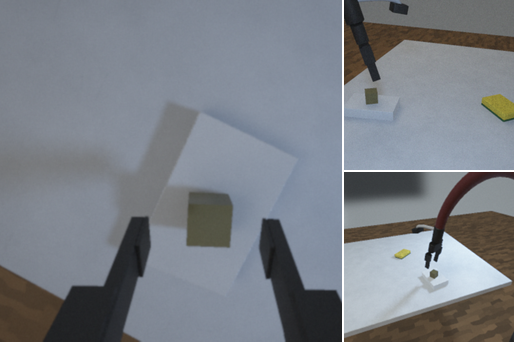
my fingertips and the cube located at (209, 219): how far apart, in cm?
4.6
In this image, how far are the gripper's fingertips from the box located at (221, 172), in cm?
8.3
